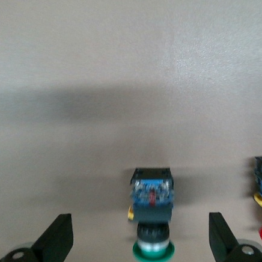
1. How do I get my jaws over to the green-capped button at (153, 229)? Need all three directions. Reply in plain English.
For the jaws to reach the green-capped button at (153, 229), they need to travel 0.9 cm right, 2.7 cm down and 3.1 cm forward.
